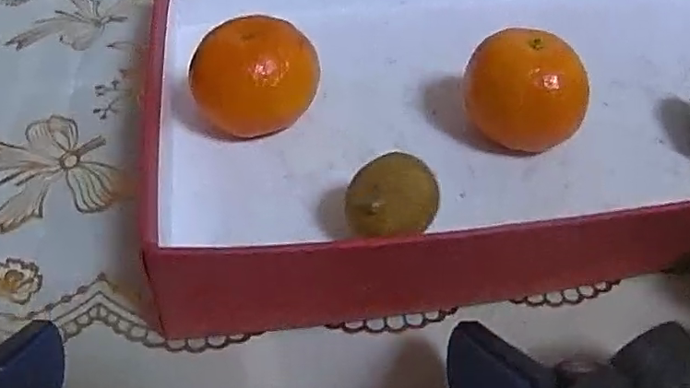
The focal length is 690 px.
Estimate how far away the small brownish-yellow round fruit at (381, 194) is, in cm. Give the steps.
True size: about 2.6 cm
Edge pixels: (346, 194), (439, 194)
Apparent size = 439 - 346 = 93 px
Distance = focal length * true size / apparent size = 690 * 2.6 / 93 = 19.3 cm
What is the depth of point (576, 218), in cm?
15.4
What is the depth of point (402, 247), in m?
0.15
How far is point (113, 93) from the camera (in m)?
0.27
